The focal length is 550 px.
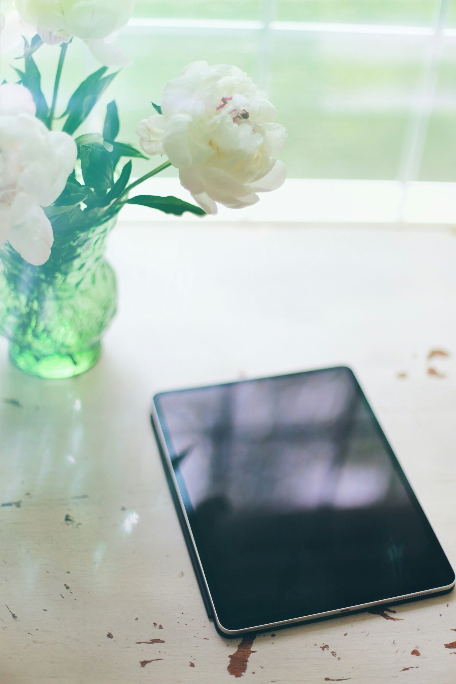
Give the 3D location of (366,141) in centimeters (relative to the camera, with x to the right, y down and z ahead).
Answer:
(85, -123, 336)

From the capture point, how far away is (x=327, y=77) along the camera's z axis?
3938 millimetres

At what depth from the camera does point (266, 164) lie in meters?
0.43

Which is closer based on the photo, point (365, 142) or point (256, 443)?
point (256, 443)

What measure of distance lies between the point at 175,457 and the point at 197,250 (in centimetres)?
39

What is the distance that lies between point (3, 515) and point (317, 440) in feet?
1.13

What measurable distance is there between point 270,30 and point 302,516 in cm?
81

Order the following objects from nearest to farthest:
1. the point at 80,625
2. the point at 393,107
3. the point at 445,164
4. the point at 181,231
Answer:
the point at 80,625, the point at 181,231, the point at 445,164, the point at 393,107

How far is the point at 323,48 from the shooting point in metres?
4.29

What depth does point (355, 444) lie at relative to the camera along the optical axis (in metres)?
0.62

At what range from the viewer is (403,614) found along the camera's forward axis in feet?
1.71

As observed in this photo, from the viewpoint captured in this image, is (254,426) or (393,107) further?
(393,107)

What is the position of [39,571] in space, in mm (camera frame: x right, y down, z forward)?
(-181, 220, 524)

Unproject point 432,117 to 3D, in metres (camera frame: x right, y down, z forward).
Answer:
(1.24, -1.35, 3.30)

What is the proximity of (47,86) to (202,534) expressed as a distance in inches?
46.2

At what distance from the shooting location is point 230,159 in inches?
16.0

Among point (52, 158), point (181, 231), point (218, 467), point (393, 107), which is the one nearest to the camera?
point (52, 158)

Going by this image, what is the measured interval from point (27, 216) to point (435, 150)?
3.30 meters

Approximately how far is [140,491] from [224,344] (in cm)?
24

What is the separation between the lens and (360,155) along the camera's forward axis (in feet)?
10.5

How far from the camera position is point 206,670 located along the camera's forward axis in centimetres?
48

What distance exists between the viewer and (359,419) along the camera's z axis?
2.11 ft

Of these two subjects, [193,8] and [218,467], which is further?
[193,8]
